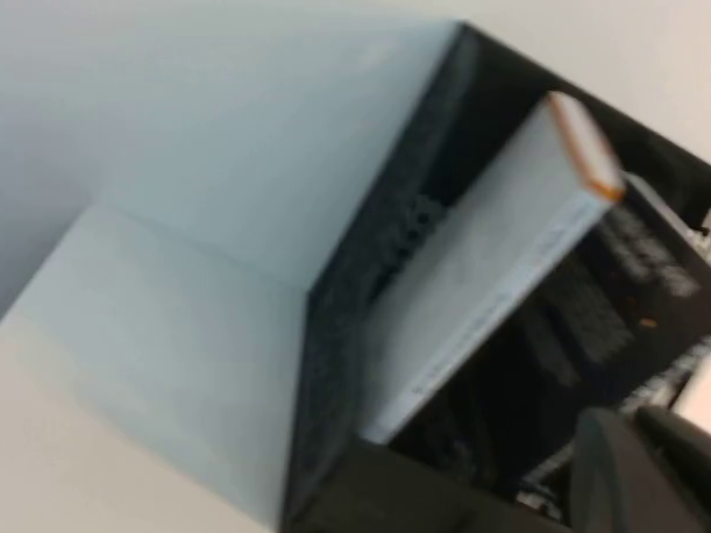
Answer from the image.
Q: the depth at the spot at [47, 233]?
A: 609 mm
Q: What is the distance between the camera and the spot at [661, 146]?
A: 560 mm
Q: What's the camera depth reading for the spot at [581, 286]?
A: 477 mm
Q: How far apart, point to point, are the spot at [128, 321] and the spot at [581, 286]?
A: 324 mm
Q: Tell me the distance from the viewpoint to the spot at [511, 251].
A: 368 mm
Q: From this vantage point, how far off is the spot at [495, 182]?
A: 481 mm
